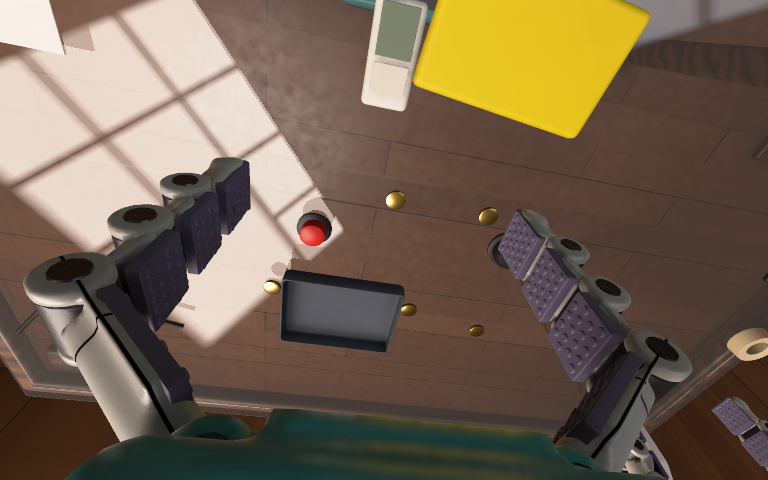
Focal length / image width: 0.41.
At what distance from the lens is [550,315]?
120mm

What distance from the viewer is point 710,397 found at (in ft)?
5.843

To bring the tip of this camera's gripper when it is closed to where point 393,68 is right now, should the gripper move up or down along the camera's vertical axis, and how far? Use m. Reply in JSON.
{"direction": "up", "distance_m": 0.176}

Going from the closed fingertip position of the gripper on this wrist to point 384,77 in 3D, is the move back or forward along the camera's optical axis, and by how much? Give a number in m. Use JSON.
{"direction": "forward", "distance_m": 0.224}

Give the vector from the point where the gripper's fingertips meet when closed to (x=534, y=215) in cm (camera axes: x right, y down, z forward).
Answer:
(6.5, 0.4, -0.6)

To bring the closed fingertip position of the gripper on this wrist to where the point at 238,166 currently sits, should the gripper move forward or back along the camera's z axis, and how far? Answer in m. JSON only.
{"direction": "back", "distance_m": 0.020}

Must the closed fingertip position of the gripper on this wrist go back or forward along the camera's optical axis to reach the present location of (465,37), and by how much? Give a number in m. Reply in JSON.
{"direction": "forward", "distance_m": 0.202}

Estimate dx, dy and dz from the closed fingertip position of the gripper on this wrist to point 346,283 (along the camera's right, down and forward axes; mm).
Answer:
(-61, 85, 390)

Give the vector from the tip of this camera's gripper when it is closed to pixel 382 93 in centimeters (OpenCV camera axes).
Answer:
(-0.2, -15.5, 23.6)

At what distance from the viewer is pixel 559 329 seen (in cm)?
11.1

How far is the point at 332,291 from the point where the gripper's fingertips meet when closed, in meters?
0.440

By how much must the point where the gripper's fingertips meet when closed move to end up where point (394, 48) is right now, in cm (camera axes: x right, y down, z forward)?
(1.1, -19.2, 20.8)

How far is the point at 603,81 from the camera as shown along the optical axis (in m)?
0.376

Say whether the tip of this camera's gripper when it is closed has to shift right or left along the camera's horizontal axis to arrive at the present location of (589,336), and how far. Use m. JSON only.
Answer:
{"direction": "right", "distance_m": 0.061}

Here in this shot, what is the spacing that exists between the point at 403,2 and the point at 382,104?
0.329 feet

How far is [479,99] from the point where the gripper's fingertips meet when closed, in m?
0.300

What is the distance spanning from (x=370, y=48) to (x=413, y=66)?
51 mm

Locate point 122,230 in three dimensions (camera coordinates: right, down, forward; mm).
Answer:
(-67, -2, 85)

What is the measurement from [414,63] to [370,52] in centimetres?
5.0

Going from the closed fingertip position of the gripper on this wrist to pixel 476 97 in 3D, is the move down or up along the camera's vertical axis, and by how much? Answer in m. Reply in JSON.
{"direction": "up", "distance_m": 0.150}
